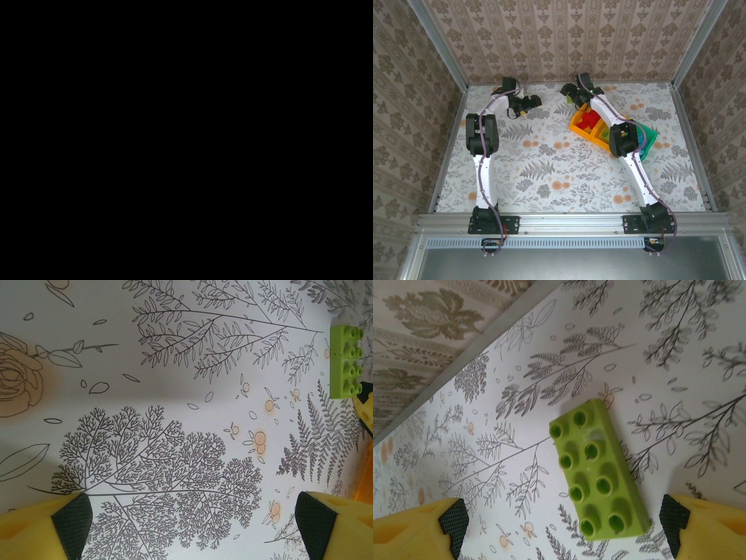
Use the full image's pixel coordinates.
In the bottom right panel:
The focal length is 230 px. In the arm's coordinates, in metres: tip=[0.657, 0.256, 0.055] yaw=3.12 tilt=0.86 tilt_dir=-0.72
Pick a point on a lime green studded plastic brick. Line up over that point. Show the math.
Lime green studded plastic brick: at (599, 469)
Where the gripper would land: (589, 497)
Offset right in the picture ≈ 0.005 m
Offset up in the picture ≈ 0.013 m
Picture right, in the arm's axes = (cos(yaw), sin(yaw)) = (cos(3.12), sin(3.12)) = (-1.000, 0.022)
Picture up, in the arm's axes = (-sin(yaw), cos(yaw)) = (-0.022, -1.000)
Move = offset right × picture right + offset up × picture up = 0.005 × (-1.000, 0.022) + 0.013 × (-0.022, -1.000) = (-0.005, -0.013) m
Goal = tip + move = (0.657, 0.256) + (-0.005, -0.013) = (0.652, 0.243) m
Length of the move = √((-0.005)² + (-0.013)²) = 0.014 m
Lined up to begin with (within 0.02 m)? 0.014 < 0.02, so yes
